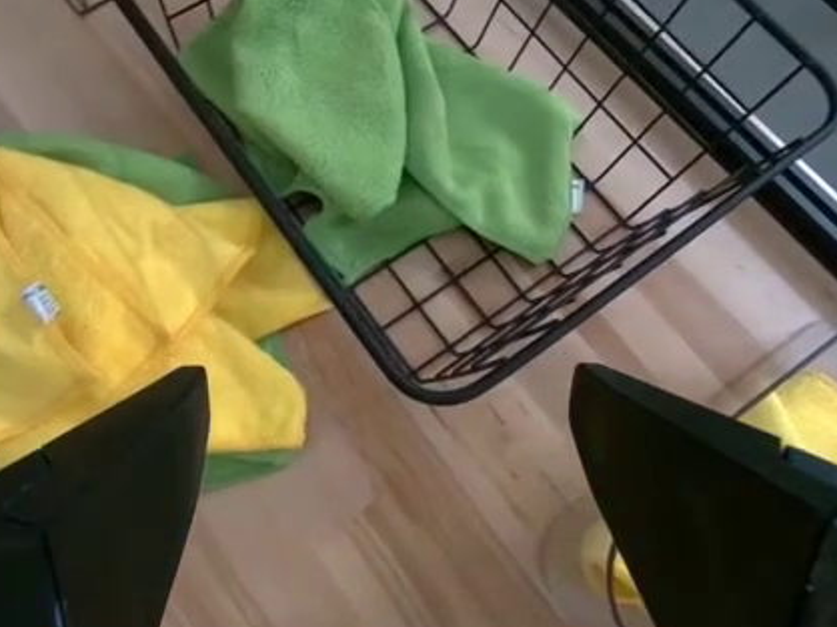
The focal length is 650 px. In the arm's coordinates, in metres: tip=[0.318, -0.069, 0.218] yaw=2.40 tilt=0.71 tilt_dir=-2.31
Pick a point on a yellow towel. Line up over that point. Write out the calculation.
Yellow towel: pixel (835, 419)
Where the gripper would land: (355, 478)
Offset right in the picture ~ 0.195 m
Offset up in the picture ~ 0.018 m
Picture right, in the arm's axes = (cos(yaw), sin(yaw)) = (cos(2.40), sin(2.40)) = (-0.737, 0.675)
Picture up, in the arm's axes = (-sin(yaw), cos(yaw)) = (-0.675, -0.737)
Move = offset right * picture right + offset up * picture up = 0.195 * (-0.737, 0.675) + 0.018 * (-0.675, -0.737) = (-0.156, 0.118) m
Goal = tip + move = (0.318, -0.069) + (-0.156, 0.118) = (0.162, 0.049) m
Distance to move = sqrt((-0.156)**2 + 0.118**2) = 0.196 m
Lined up already (within 0.02 m)? 0.196 >= 0.02, so no
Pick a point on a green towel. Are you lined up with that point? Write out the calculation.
Green towel: pixel (383, 101)
Where the gripper would land: (355, 478)
Offset right in the picture ~ 0.015 m
Offset up in the picture ~ 0.183 m
Picture right, in the arm's axes = (cos(yaw), sin(yaw)) = (cos(2.40), sin(2.40)) = (-0.737, 0.675)
Picture up, in the arm's axes = (-sin(yaw), cos(yaw)) = (-0.675, -0.737)
Move = offset right * picture right + offset up * picture up = 0.015 * (-0.737, 0.675) + 0.183 * (-0.675, -0.737) = (-0.135, -0.125) m
Goal = tip + move = (0.318, -0.069) + (-0.135, -0.125) = (0.183, -0.194) m
Distance to move = sqrt((-0.135)**2 + (-0.125)**2) = 0.184 m
Lined up (within 0.02 m)? 0.184 >= 0.02, so no
